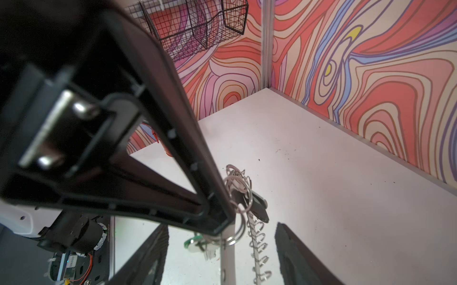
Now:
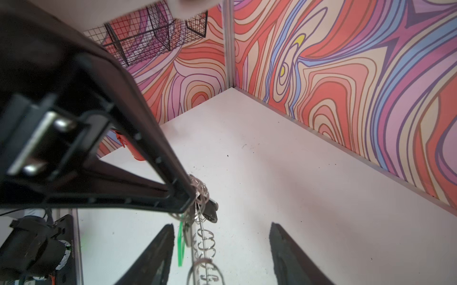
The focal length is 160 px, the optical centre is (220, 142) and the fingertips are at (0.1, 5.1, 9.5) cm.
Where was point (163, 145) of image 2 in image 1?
[201, 148]
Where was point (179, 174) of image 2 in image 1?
[216, 186]
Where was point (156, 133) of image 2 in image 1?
[194, 131]
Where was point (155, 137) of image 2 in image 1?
[193, 137]
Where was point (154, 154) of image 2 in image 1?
[189, 158]
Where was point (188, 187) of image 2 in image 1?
[226, 205]
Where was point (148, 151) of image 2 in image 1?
[183, 154]
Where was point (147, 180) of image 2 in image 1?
[178, 187]
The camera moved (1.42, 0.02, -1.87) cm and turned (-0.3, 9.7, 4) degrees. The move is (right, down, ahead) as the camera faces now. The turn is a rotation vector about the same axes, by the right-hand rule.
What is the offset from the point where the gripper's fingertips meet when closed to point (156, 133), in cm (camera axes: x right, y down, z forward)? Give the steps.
Match in image 1: (194, 131)
Lens distortion: small
Corrected for the turn = (194, 131) rotated by (0.3, -9.7, -4) degrees = (164, 133)
Parallax in x = 164 - 156 = 8 px, too small to triangulate
Estimated depth ≈ 8.4 cm
Right of the camera = (x - centre x) × depth / focal length = (156 - 220) × 8.4 / 160 = -3.4 cm
Down from the camera = (y - centre y) × depth / focal length = (133 - 142) × 8.4 / 160 = -0.5 cm
Offset = (right, down, depth) - fingertips = (-3.4, -0.5, 8.4) - (0.1, 5.1, 9.5) = (-3.5, -5.6, -1.1) cm
Between the fingers? no
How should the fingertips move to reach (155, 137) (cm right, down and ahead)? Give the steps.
Match in image 1: (193, 137)
Lens distortion: small
Corrected for the turn = (193, 137) rotated by (0.3, -9.7, -4) degrees = (164, 139)
Parallax in x = 164 - 155 = 9 px, too small to triangulate
Estimated depth ≈ 8.1 cm
Right of the camera = (x - centre x) × depth / focal length = (155 - 220) × 8.1 / 160 = -3.3 cm
Down from the camera = (y - centre y) × depth / focal length = (137 - 142) × 8.1 / 160 = -0.3 cm
Offset = (right, down, depth) - fingertips = (-3.3, -0.3, 8.1) - (0.1, 5.1, 9.5) = (-3.4, -5.4, -1.4) cm
Between the fingers? no
